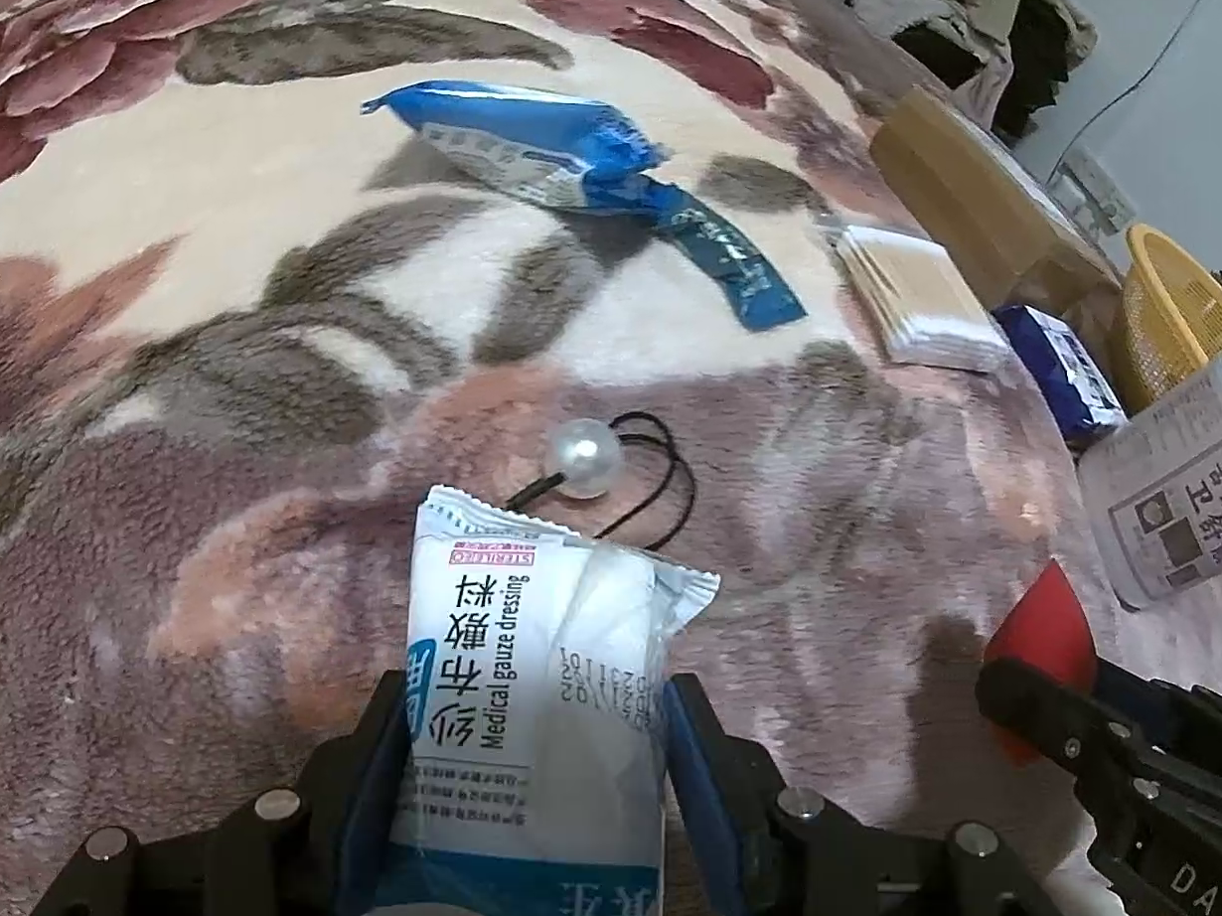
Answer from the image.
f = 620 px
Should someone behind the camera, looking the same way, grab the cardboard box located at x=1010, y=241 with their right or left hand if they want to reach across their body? left
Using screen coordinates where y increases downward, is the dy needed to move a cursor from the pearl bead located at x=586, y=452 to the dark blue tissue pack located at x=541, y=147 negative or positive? negative
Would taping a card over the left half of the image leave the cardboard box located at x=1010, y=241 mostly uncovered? yes
